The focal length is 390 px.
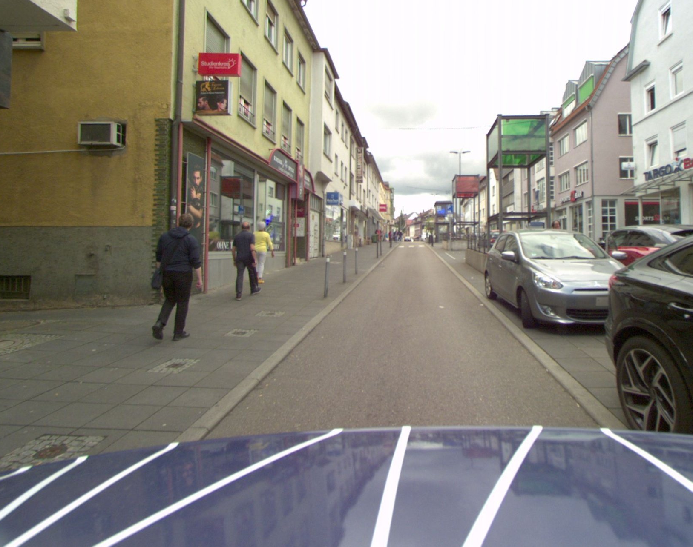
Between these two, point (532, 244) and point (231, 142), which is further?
point (231, 142)

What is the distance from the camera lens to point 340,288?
36.8ft

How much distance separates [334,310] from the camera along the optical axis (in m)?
8.51

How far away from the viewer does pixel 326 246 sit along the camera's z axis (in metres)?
20.8

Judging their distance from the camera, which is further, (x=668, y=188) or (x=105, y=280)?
(x=668, y=188)

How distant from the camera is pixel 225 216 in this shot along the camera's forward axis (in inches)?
1969

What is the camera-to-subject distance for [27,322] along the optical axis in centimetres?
804

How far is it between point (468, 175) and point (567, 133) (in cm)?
950

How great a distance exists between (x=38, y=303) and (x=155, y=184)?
312cm

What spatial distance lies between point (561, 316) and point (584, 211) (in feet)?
84.1

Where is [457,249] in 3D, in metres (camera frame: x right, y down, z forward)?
(8.08, -1.69, 26.64)

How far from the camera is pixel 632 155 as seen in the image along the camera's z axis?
22803 millimetres

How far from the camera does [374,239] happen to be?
46399mm

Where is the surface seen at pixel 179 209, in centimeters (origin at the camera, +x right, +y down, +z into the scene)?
(-320, -130, 825)

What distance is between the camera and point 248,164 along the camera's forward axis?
11.1 meters

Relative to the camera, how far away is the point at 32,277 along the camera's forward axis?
27.3 ft

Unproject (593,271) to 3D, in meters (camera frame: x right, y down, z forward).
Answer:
(3.73, -0.01, 5.33)

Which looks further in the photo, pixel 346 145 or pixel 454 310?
pixel 346 145

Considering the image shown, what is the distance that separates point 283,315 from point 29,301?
4.61 metres

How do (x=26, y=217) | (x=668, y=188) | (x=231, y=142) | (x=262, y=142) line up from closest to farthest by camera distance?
(x=26, y=217) → (x=231, y=142) → (x=262, y=142) → (x=668, y=188)

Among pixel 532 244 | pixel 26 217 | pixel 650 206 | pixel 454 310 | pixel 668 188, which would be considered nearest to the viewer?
pixel 532 244

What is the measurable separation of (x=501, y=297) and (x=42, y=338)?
7054 millimetres

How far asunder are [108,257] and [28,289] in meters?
1.59
